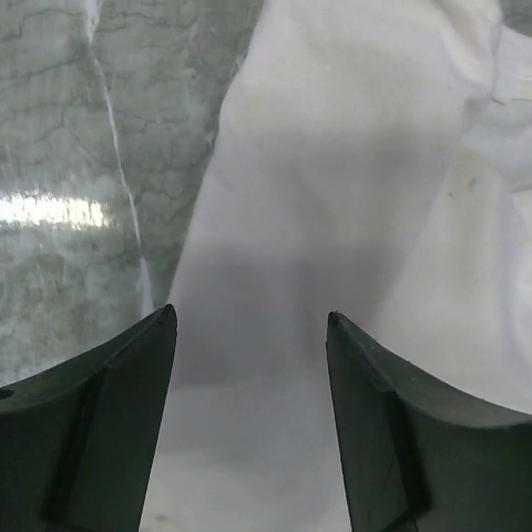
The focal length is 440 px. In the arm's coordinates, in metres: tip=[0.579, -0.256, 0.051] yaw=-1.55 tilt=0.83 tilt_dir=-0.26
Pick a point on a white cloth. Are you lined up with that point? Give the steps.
White cloth: pixel (416, 172)
Spot straight below the gripper: (234, 306)
Error right in the picture ~ 0.078 m
Error up in the picture ~ 0.056 m
Picture right, in the arm's axes = (cos(yaw), sin(yaw)) = (cos(-1.55), sin(-1.55)) = (0.021, -1.000)
Picture up, in the arm's axes = (-sin(yaw), cos(yaw)) = (1.000, 0.021)
Move = error right * picture right + error up * picture up = 0.078 * (0.021, -1.000) + 0.056 * (1.000, 0.021) = (0.058, -0.077) m
Goal = tip + move = (0.579, -0.256) + (0.058, -0.077) = (0.637, -0.333) m
Length of the move = sqrt(0.058**2 + (-0.077)**2) = 0.096 m
Lined up (within 0.02 m)? 0.096 >= 0.02, so no
